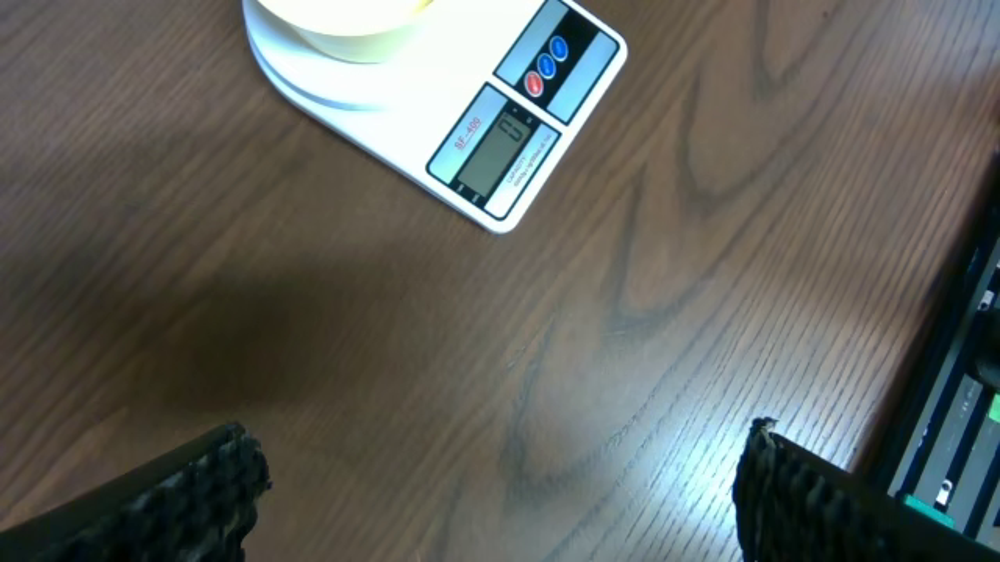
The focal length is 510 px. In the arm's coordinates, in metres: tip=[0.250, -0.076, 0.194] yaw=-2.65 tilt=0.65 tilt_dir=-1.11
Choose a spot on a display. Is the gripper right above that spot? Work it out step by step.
Display: pixel (505, 139)
Where the gripper would land: (493, 408)
Offset right in the picture ≈ 0.004 m
Offset up in the picture ≈ 0.156 m
Picture right, in the arm's axes = (cos(yaw), sin(yaw)) = (cos(-2.65), sin(-2.65)) = (-0.882, -0.472)
Picture up, in the arm's axes = (-sin(yaw), cos(yaw)) = (0.472, -0.882)
Move = offset right * picture right + offset up * picture up = 0.004 * (-0.882, -0.472) + 0.156 * (0.472, -0.882) = (0.070, -0.139) m
Goal = tip + move = (0.250, -0.076) + (0.070, -0.139) = (0.320, -0.215) m
Distance to move = sqrt(0.070^2 + (-0.139)^2) = 0.156 m
Lined up (within 0.02 m)? 0.156 >= 0.02, so no
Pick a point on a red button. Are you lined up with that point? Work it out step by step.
Red button: pixel (533, 78)
Where the gripper would land: (493, 408)
Offset right in the picture ≈ 0.021 m
Offset up in the picture ≈ 0.196 m
Picture right, in the arm's axes = (cos(yaw), sin(yaw)) = (cos(-2.65), sin(-2.65)) = (-0.882, -0.472)
Picture up, in the arm's axes = (-sin(yaw), cos(yaw)) = (0.472, -0.882)
Move = offset right * picture right + offset up * picture up = 0.021 * (-0.882, -0.472) + 0.196 * (0.472, -0.882) = (0.074, -0.183) m
Goal = tip + move = (0.250, -0.076) + (0.074, -0.183) = (0.324, -0.259) m
Distance to move = sqrt(0.074^2 + (-0.183)^2) = 0.197 m
Lined up (within 0.02 m)? 0.197 >= 0.02, so no
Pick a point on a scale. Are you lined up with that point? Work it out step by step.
Scale: pixel (466, 111)
Where the gripper would land: (493, 408)
Offset right in the picture ≈ -0.019 m
Offset up in the picture ≈ 0.172 m
Picture right, in the arm's axes = (cos(yaw), sin(yaw)) = (cos(-2.65), sin(-2.65)) = (-0.882, -0.472)
Picture up, in the arm's axes = (-sin(yaw), cos(yaw)) = (0.472, -0.882)
Move = offset right * picture right + offset up * picture up = -0.019 * (-0.882, -0.472) + 0.172 * (0.472, -0.882) = (0.098, -0.143) m
Goal = tip + move = (0.250, -0.076) + (0.098, -0.143) = (0.348, -0.219) m
Distance to move = sqrt(0.098^2 + (-0.143)^2) = 0.173 m
Lined up (within 0.02 m)? 0.173 >= 0.02, so no
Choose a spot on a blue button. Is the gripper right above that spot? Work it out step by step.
Blue button: pixel (557, 44)
Where the gripper would land: (493, 408)
Offset right in the picture ≈ 0.036 m
Offset up in the picture ≈ 0.220 m
Picture right, in the arm's axes = (cos(yaw), sin(yaw)) = (cos(-2.65), sin(-2.65)) = (-0.882, -0.472)
Picture up, in the arm's axes = (-sin(yaw), cos(yaw)) = (0.472, -0.882)
Move = offset right * picture right + offset up * picture up = 0.036 * (-0.882, -0.472) + 0.220 * (0.472, -0.882) = (0.072, -0.211) m
Goal = tip + move = (0.250, -0.076) + (0.072, -0.211) = (0.322, -0.287) m
Distance to move = sqrt(0.072^2 + (-0.211)^2) = 0.223 m
Lined up (within 0.02 m)? 0.223 >= 0.02, so no
